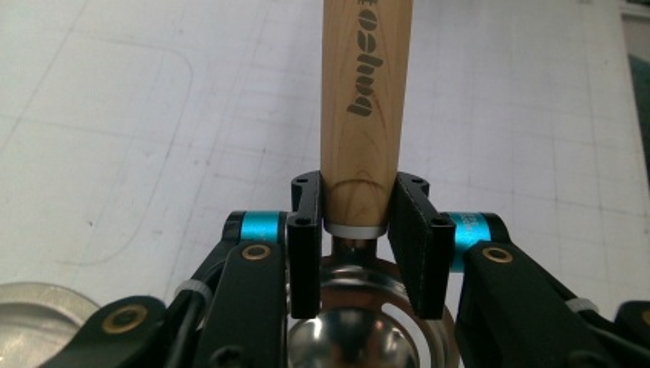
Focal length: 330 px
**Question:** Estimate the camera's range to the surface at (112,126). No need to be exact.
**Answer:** 0.20m

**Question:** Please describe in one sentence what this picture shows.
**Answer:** A black gripper with blue accents holds a utensil by its light wooden handle, with shiny round metal below it and a pale, marked work surface beneath.

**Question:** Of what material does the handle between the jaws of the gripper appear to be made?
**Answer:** The handle appears to be made of wood.

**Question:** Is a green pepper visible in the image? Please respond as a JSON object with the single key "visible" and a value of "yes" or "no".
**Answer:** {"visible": "no"}

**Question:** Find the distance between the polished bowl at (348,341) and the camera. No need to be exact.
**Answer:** 0.08m

